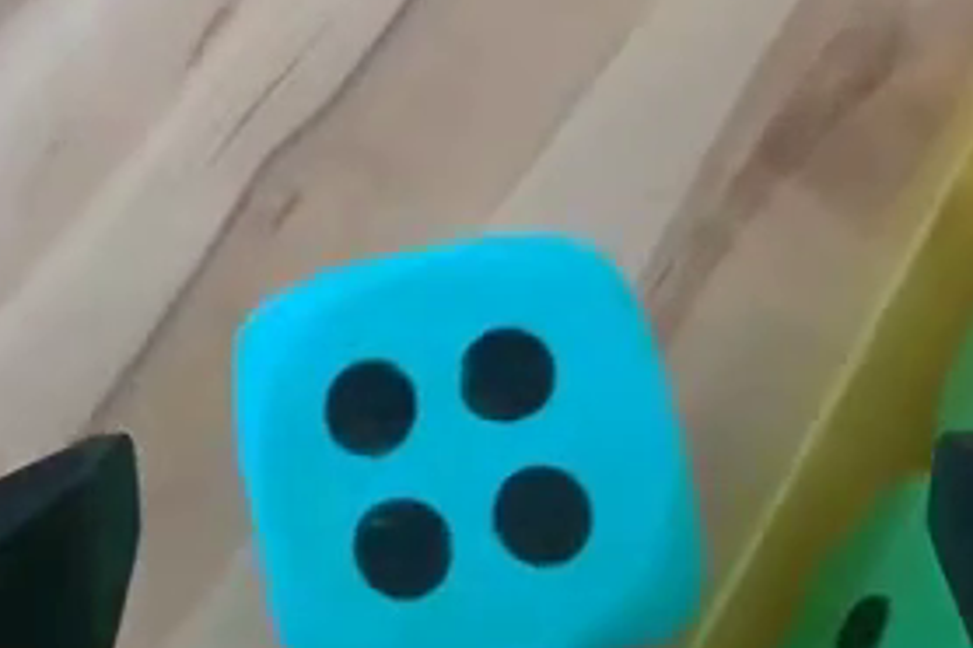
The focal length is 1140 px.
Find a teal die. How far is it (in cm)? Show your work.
Location: (463, 443)
Opposite edges: (252, 508), (678, 423)
Apparent size = √((678 − 252)² + (508 − 423)²) = 434 px
True size ≈ 7.8 cm
Depth = focal length × true size / apparent size = 1140 × 7.8 / 434 = 20.5 cm
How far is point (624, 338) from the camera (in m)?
0.208
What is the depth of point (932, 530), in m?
0.109
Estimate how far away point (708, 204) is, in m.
0.296
